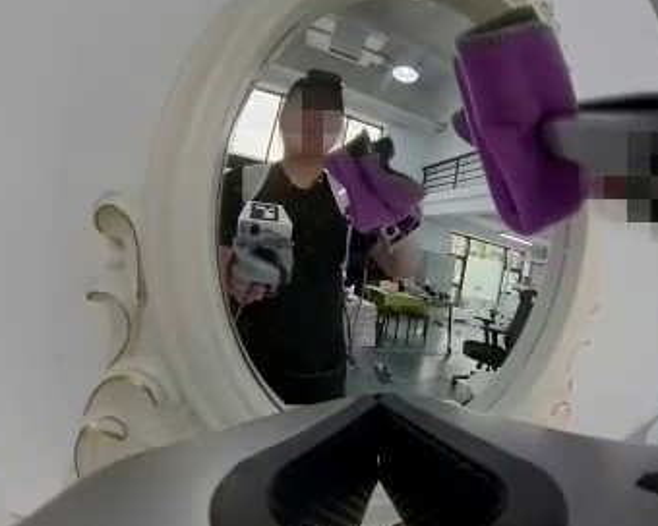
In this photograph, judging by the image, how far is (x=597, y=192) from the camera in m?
0.12

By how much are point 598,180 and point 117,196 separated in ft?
1.02

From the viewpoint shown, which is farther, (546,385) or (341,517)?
(546,385)

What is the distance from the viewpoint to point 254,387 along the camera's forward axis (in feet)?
0.81

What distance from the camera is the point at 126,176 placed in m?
0.19

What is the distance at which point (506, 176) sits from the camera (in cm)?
14.0

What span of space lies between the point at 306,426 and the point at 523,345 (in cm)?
39.5

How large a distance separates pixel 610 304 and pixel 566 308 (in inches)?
6.18

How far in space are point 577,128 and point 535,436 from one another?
14.7 centimetres

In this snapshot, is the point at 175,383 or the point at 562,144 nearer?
the point at 562,144

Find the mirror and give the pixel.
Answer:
(337, 192)

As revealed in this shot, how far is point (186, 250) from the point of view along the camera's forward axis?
8.02 inches

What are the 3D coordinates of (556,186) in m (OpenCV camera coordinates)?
(0.131, -0.045, 0.135)

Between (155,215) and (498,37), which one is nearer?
(498,37)

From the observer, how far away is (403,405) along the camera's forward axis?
0.10 metres

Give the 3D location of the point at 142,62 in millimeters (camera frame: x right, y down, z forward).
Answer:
(-147, -149, 181)

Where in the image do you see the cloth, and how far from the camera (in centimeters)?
(517,122), 12.8 centimeters

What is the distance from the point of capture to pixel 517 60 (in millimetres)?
108

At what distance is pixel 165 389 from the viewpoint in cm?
21.1
